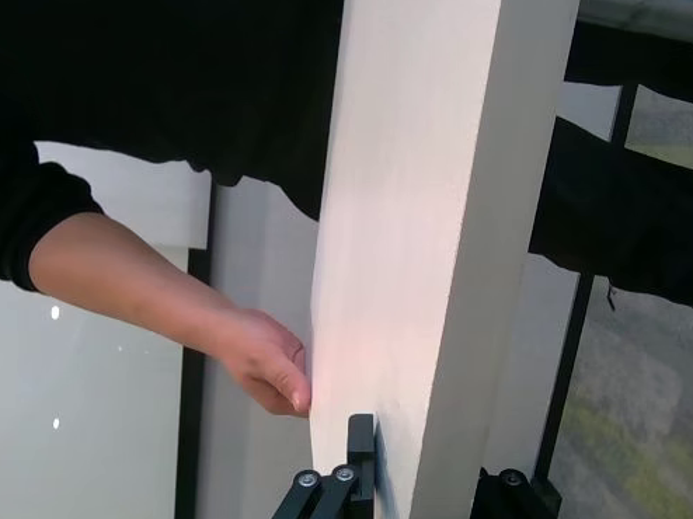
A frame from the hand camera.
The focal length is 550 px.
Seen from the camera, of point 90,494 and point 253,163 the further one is point 90,494.
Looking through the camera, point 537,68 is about 0.10 meters away.
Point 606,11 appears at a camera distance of 0.29 meters.
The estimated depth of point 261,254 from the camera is 1.38 meters.
